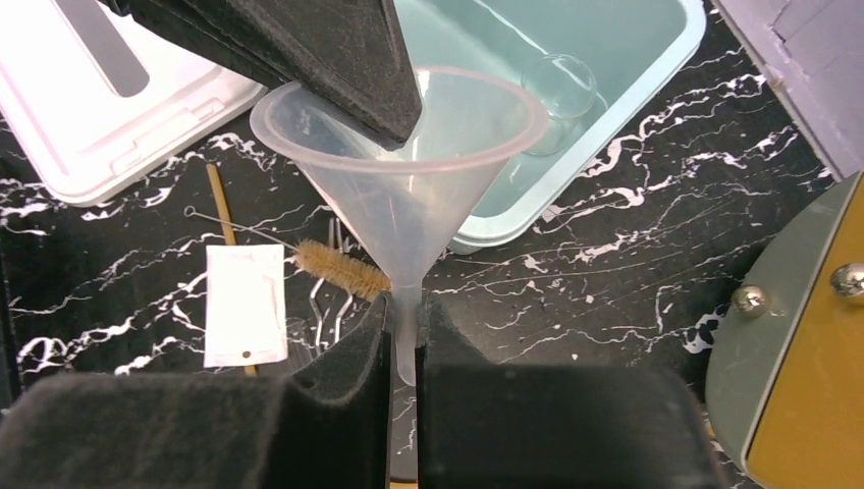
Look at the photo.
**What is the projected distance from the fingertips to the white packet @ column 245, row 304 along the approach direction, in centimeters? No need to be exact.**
Close to 11 cm.

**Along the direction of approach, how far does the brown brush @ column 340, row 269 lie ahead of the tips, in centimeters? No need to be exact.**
Estimated 13 cm.

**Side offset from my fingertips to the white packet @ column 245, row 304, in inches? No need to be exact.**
Roughly 5 in to the left.

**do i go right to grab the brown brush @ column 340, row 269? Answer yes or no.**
no

